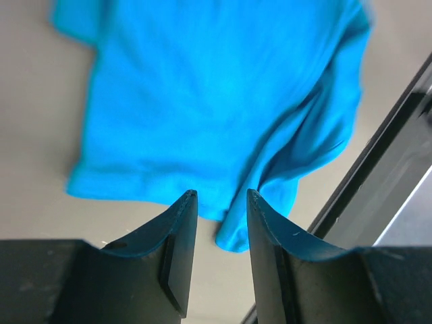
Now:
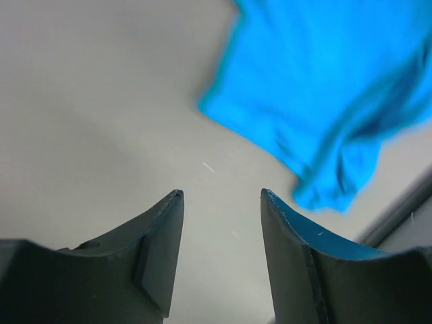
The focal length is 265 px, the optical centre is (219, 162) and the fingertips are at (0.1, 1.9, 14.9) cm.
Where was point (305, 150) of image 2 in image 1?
[219, 194]
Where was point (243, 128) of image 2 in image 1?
[138, 193]
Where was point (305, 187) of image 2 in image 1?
[227, 232]
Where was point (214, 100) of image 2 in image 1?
[87, 174]
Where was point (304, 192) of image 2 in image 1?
[227, 237]
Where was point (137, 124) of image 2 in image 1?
out of view
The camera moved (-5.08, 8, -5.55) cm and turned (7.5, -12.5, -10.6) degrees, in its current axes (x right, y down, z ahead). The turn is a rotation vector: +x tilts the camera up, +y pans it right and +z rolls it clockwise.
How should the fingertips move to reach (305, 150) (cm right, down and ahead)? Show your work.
Match in image 1: (219, 194)
Lens distortion: small
Corrected for the turn = (219, 194) rotated by (-7.5, 12.5, 10.6) degrees = (269, 236)
Disparity in y = 236 - 150 = 86 px
Pixels from centre = 236 - 162 = 74 px
Depth = (focal length × move down - pixels from centre × move ahead) / disparity = (265 × 8 - 74 × (-5.55)) / 86 = (2120 - (-410.7)) / 86 = 2530.7 / 86 = 29.4 cm
Right of the camera = (x - centre x) × depth / focal length = (305 - 219) × 29.4 / 265 = 9.5 cm
Down from the camera = (y - centre y) × depth / focal length = (150 - 162) × 29.4 / 265 = -1.3 cm
From the fingertips = (right, down, depth) - fingertips = (9.5, -1.3, 29.4) - (0.1, 1.9, 14.9) = (9.4, -3.2, 14.5) cm
Between the fingers? no
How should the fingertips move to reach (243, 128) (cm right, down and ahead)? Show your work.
Match in image 1: (138, 193)
Lens distortion: small
Corrected for the turn = (138, 193) rotated by (-7.5, 12.5, 10.6) degrees = (190, 217)
Disparity in y = 217 - 128 = 89 px
Pixels from centre = 217 - 162 = 55 px
Depth = (focal length × move down - pixels from centre × move ahead) / disparity = (265 × 8 - 55 × (-5.55)) / 89 = (2120 - (-305.25)) / 89 = 2425.25 / 89 = 27.2 cm
Right of the camera = (x - centre x) × depth / focal length = (243 - 219) × 27.2 / 265 = 2.5 cm
Down from the camera = (y - centre y) × depth / focal length = (128 - 162) × 27.2 / 265 = -3.5 cm
From the fingertips = (right, down, depth) - fingertips = (2.5, -3.5, 27.2) - (0.1, 1.9, 14.9) = (2.4, -5.4, 12.3) cm
Between the fingers? no
